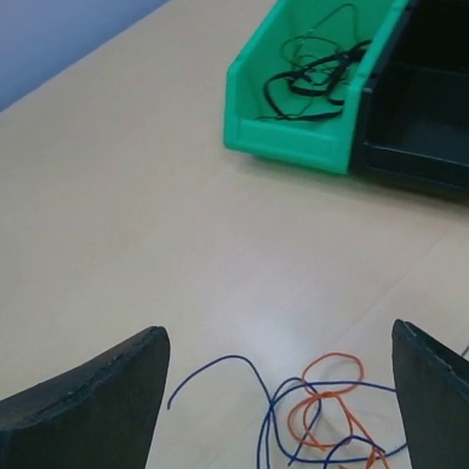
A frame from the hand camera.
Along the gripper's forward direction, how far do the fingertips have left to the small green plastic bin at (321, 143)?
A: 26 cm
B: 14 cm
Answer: A
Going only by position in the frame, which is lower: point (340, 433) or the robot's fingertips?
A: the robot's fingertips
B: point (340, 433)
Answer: B
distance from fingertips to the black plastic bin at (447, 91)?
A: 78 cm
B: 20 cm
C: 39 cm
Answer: C
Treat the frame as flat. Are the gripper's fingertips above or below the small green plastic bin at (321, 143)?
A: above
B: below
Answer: B
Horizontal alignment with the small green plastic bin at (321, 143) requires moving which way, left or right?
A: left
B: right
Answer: B
